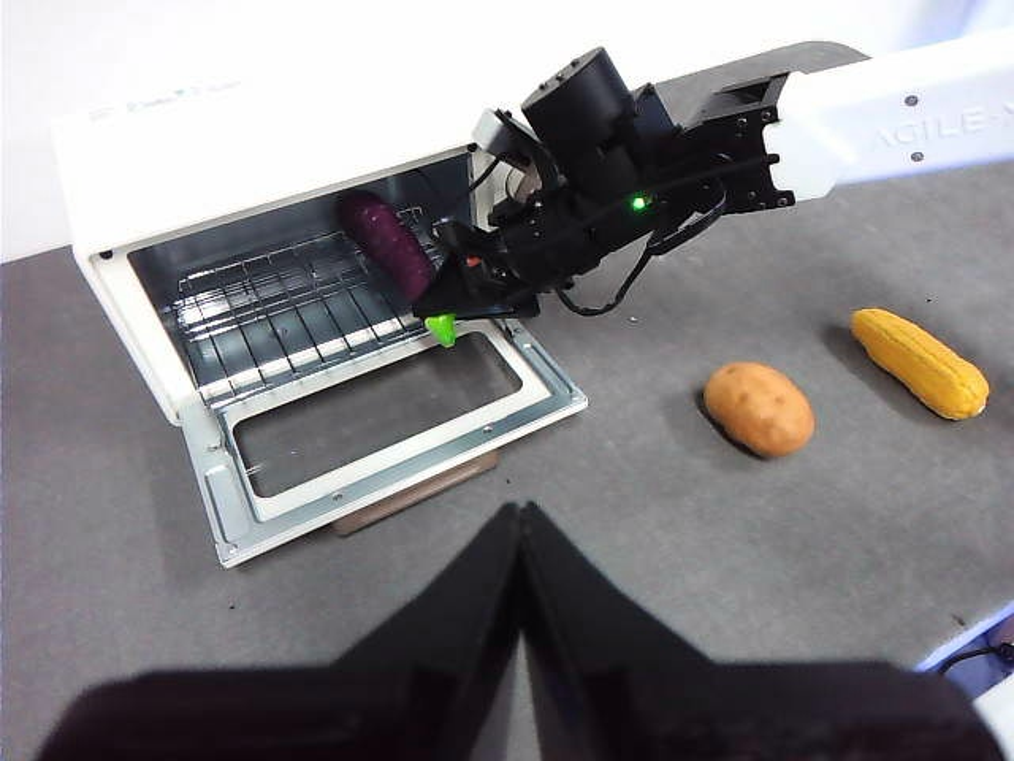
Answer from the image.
The arm sets a ruler down so it separates the potato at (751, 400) from the corn. Which side of the ruler is the potato on in the image, right or left? Return JSON.
Answer: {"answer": "left"}
Suppose the camera faces due south. Is the corn on the west or east side of the potato? Return JSON.
Answer: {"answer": "west"}
